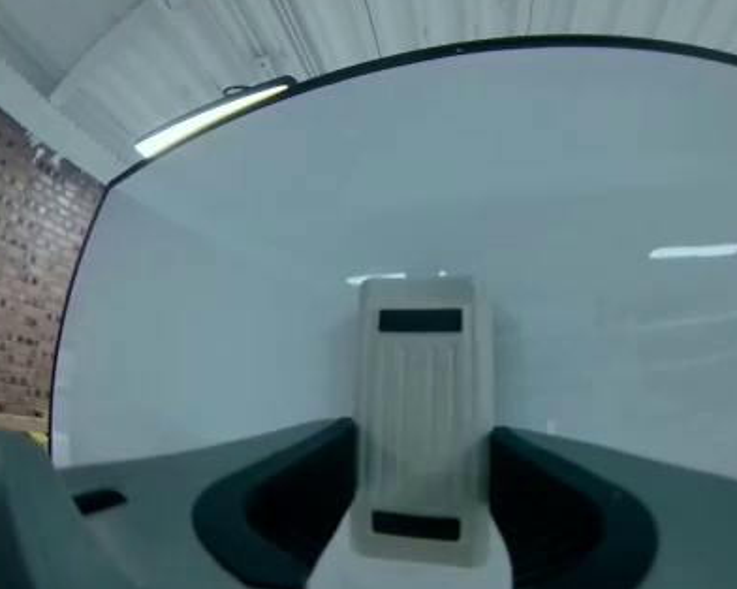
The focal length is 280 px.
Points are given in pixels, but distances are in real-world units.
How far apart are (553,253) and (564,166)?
0.06 metres

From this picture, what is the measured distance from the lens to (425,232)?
0.527 ft

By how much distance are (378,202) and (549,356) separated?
13.7 centimetres

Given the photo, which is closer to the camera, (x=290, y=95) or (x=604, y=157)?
(x=604, y=157)

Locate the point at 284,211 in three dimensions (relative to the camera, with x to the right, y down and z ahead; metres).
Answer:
(-0.065, -0.062, 0.212)

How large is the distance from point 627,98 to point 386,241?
21.0 centimetres

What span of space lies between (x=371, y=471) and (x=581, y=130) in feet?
0.74

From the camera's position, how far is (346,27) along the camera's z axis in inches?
41.88

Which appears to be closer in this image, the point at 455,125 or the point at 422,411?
the point at 422,411

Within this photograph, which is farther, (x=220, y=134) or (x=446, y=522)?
(x=220, y=134)

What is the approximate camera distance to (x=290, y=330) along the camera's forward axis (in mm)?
180

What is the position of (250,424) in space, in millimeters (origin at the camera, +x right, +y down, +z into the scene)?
(-79, 85, 178)

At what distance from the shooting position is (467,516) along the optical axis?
0.08m

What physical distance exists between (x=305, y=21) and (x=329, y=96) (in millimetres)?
1417

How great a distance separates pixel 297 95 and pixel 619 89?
29.9 centimetres

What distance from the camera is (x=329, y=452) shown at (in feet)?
0.28

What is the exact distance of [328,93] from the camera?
0.794 feet

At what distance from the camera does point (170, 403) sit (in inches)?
8.41

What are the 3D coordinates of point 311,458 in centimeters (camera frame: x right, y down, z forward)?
(-1.8, 4.7, 7.7)

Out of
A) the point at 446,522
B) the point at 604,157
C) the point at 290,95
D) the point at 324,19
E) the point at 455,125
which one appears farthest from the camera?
the point at 324,19

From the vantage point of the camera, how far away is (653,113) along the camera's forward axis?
114 millimetres

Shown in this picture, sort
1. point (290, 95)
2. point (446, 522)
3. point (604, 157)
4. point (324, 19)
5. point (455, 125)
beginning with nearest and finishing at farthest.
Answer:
1. point (446, 522)
2. point (604, 157)
3. point (455, 125)
4. point (290, 95)
5. point (324, 19)

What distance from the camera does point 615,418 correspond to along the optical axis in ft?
0.32
